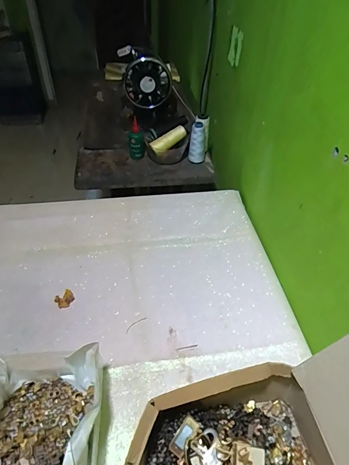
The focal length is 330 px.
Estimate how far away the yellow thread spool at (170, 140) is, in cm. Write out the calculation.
Endpoints: (152, 150), (186, 130)
True size ~ 11.3 cm
Size in pixels = sqrt((186 - 152)**2 + (150 - 130)**2) = 39 px
Depth = focal length * true size / size in pixels = 330 * 11.3 / 39 = 95.6 cm
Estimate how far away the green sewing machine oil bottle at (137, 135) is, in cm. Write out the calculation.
Endpoints: (134, 116), (138, 160)
True size ~ 12.8 cm
Size in pixels = sqrt((138 - 134)**2 + (160 - 116)**2) = 44 px
Depth = focal length * true size / size in pixels = 330 * 12.8 / 44 = 96.0 cm
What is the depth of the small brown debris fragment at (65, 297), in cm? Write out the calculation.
Endpoints: (57, 305), (73, 294)
True size ~ 3.7 cm
Size in pixels = sqrt((73 - 57)**2 + (305 - 294)**2) = 19 px
Depth = focal length * true size / size in pixels = 330 * 3.7 / 19 = 64.3 cm
